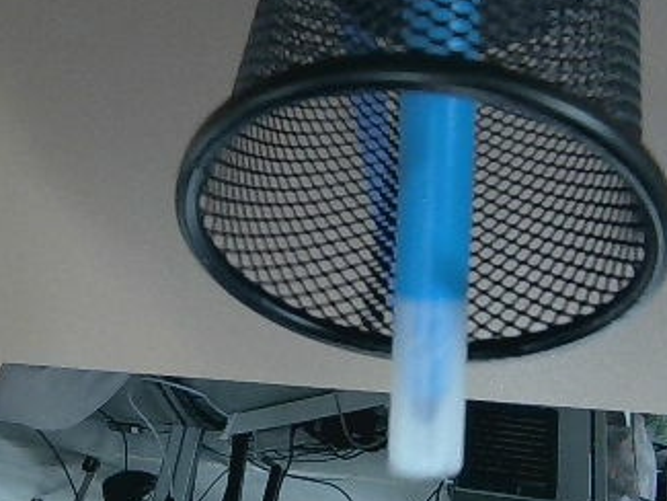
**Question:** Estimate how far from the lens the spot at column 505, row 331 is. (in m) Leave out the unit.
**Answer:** 0.212

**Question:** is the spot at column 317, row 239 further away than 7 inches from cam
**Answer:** yep

